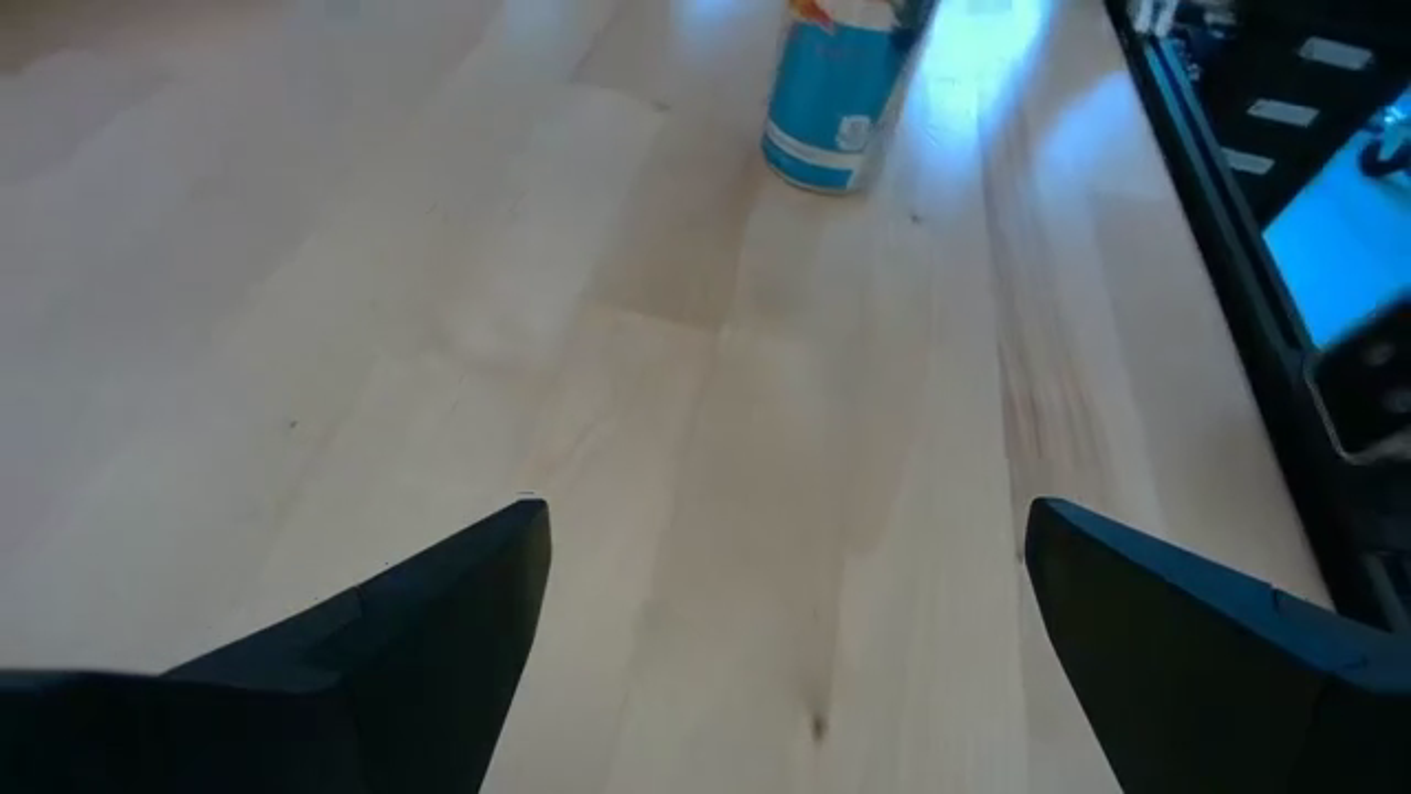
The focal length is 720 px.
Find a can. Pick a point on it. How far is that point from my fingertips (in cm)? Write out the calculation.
Where the fingertips would meet: pixel (778, 529), depth ≈ 11.0 cm
Can: pixel (849, 36), depth ≈ 24.2 cm
Ahead = object depth - fingertip depth = 24.2 - 11.0 = 13.2 cm
Right of the fingertips ≈ 3.7 cm
Down from the fingertips ≈ -14.5 cm
Distance = sqrt(ahead^2 + right^2 + down^2) = sqrt(13.2^2 + 3.7^2 + (-14.5)^2) = 20.0 cm
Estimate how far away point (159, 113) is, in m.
0.264
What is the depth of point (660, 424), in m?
0.207
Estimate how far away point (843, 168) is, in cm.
27.8
